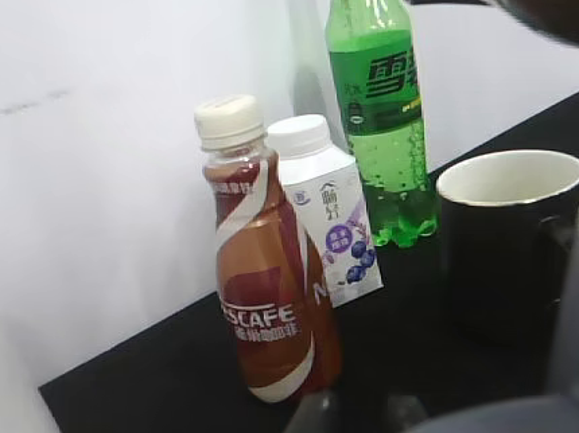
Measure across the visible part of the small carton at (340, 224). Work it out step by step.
Real size ≈ 12.5 cm
Edge pixels: (295, 117), (369, 293)
Size in the image = √((369 − 295)² + (293 − 117)²) = 191 px
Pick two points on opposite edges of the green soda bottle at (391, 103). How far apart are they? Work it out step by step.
Real size ≈ 5.7 cm
Edge pixels: (340, 111), (420, 100)
Size in the image = √((420 − 340)² + (111 − 100)²) = 81 px
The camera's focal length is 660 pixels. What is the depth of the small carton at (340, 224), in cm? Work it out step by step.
Distance from the camera = focal length × real size ÷ size in the image = 660 × 12.5 ÷ 191 = 43.2 cm
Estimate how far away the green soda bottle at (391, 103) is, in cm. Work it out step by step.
Distance from the camera = focal length × real size ÷ size in the image = 660 × 5.7 ÷ 81 = 46.4 cm
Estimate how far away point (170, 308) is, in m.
0.472
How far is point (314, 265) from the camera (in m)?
0.333
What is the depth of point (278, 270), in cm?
32.1
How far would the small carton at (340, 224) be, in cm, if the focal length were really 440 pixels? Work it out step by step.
Distance from the camera = focal length × real size ÷ size in the image = 440 × 12.5 ÷ 191 = 28.8 cm
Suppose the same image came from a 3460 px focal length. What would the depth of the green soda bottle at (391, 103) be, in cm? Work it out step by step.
Distance from the camera = focal length × real size ÷ size in the image = 3460 × 5.7 ÷ 81 = 243.5 cm
